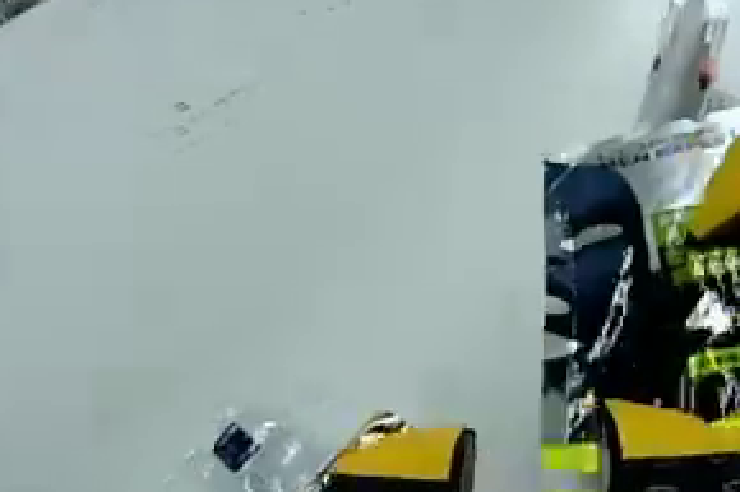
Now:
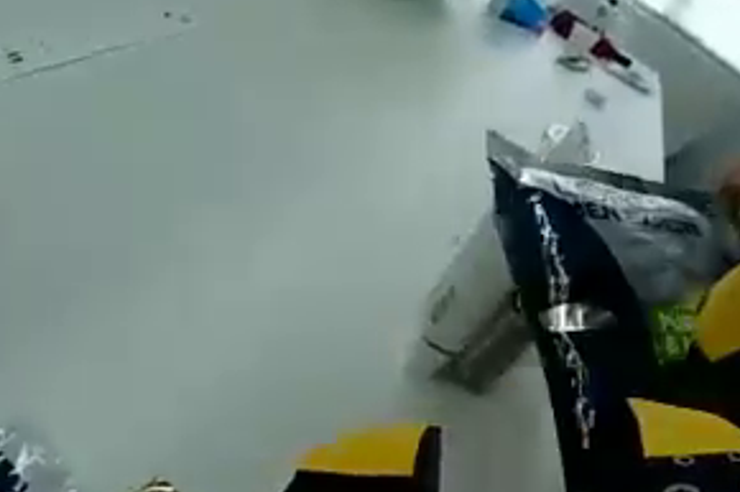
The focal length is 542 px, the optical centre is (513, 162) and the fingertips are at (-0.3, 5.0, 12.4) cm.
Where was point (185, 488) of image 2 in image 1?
[406, 415]
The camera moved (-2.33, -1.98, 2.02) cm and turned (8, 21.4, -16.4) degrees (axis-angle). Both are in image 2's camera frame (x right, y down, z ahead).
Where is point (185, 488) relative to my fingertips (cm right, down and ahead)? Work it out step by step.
Match in image 1: (406, 415)
Lens distortion: too large to triangulate
Depth by eye: about 18.2 cm
Right of the camera: about -15.2 cm
Down from the camera: about 15.1 cm
From the fingertips = (right, down, depth) - fingertips = (-15.2, 15.1, 18.2) - (-0.3, 5.0, 12.4) = (-14.9, 10.1, 5.8) cm
If I closed now, would that point be between the fingertips? no
